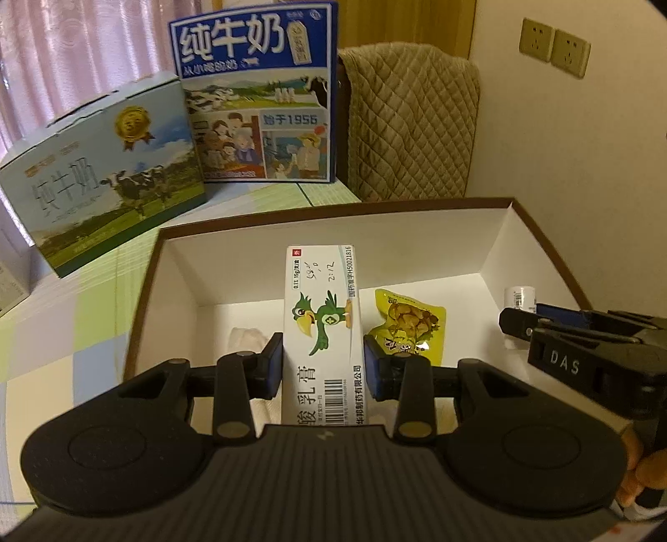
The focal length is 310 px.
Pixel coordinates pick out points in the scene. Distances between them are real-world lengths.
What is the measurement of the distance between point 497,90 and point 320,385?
2.587 feet

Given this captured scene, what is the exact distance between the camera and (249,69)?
1.129 ft

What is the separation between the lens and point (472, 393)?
7.2 centimetres

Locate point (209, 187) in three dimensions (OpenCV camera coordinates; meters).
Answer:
(-0.191, -0.128, 0.478)

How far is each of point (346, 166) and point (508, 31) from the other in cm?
52.8

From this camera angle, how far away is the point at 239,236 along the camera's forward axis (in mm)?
260

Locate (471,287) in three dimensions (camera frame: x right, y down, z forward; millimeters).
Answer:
(175, 27, 343)

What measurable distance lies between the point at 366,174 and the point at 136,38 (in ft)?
3.480

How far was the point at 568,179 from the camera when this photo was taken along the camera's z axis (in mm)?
518

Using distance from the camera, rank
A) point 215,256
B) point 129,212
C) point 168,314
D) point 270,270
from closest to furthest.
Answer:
point 168,314
point 215,256
point 270,270
point 129,212

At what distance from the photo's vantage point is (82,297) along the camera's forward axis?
0.328 m

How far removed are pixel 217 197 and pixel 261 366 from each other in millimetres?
409

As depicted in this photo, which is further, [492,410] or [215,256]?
[215,256]

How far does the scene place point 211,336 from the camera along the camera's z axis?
0.991 feet

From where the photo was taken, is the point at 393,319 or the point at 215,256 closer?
the point at 215,256

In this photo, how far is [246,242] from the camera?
0.874ft

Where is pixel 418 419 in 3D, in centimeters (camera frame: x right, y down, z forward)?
(2.2, 3.6, 6.4)

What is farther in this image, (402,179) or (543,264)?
(402,179)

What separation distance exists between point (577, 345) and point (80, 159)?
1.582 feet

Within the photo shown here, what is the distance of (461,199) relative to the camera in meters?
0.269

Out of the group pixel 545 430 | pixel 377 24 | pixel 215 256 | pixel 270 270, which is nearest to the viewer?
pixel 545 430

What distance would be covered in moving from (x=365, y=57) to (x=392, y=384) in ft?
1.763

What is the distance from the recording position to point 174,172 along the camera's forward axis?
15.11 inches
